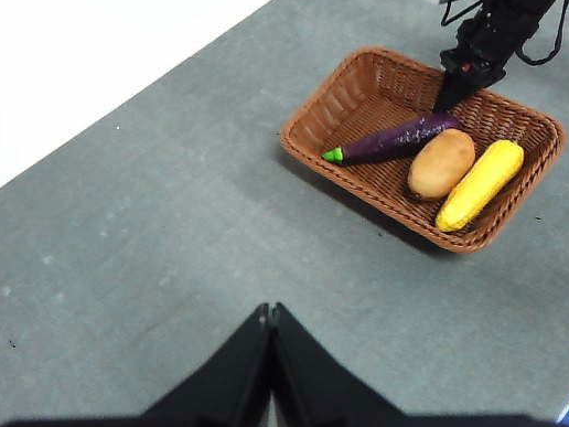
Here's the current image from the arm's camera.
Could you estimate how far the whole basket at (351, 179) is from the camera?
I'd estimate 59.9 centimeters.
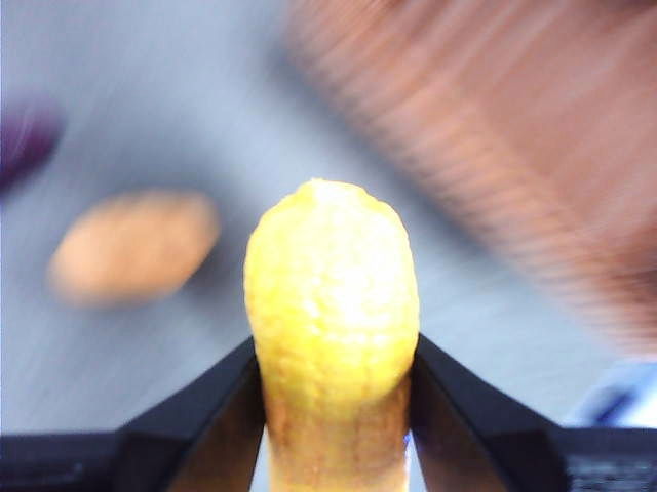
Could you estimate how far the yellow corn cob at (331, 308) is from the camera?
I'd estimate 10.5 centimeters.
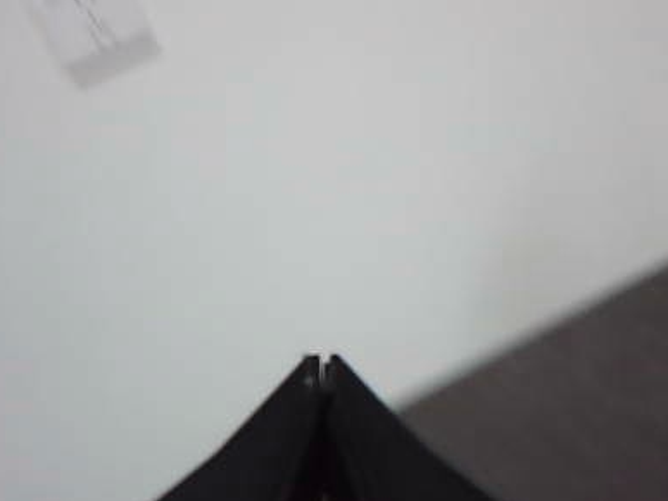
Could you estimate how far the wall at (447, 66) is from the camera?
I'd estimate 79.2 centimeters.
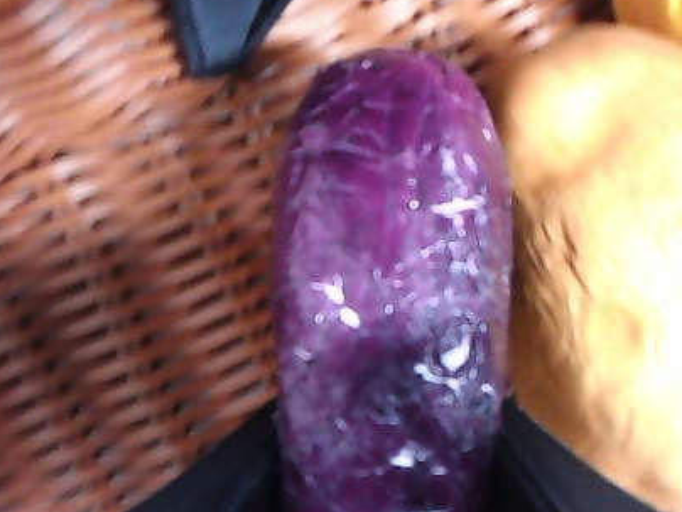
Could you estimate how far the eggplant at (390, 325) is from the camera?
I'd estimate 9.0 centimeters.
